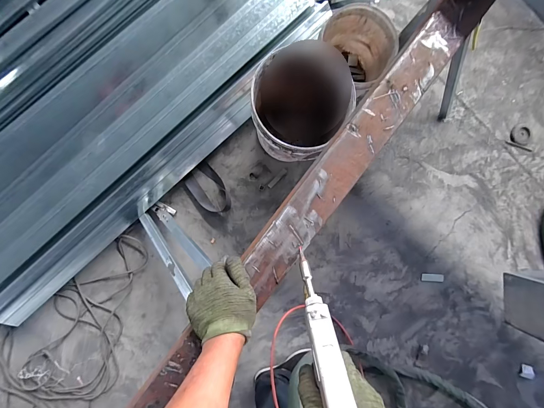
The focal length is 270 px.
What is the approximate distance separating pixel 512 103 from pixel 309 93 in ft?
2.945

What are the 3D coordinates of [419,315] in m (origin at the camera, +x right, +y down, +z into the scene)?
(0.641, 0.489, 1.179)

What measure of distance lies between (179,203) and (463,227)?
122.1 cm

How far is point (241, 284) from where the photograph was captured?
46.0cm

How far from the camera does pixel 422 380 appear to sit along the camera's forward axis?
1.180 meters

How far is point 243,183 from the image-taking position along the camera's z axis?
112.3 cm

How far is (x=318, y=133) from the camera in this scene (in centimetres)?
107.6

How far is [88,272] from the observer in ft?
3.555

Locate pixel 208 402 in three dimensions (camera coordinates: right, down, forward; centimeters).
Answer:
(-7.6, 23.5, 32.1)

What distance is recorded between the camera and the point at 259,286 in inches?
19.32

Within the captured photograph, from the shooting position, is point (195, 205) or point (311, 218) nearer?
point (311, 218)

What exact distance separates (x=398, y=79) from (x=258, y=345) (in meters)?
1.084

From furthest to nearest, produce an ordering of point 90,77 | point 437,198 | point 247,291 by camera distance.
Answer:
point 437,198, point 90,77, point 247,291

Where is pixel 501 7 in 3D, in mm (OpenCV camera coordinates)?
(955, -818, 1124)

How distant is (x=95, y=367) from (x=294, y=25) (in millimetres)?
1572

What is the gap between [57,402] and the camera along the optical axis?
1090 millimetres

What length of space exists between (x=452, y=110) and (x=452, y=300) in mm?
815

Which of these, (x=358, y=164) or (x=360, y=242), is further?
(x=360, y=242)

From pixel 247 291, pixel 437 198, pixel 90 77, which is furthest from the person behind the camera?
pixel 437 198

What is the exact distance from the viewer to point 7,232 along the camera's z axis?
0.995 metres

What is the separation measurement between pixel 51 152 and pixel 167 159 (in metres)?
0.411

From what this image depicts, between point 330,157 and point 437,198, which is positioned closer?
point 330,157

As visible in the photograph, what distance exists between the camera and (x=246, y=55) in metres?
1.006
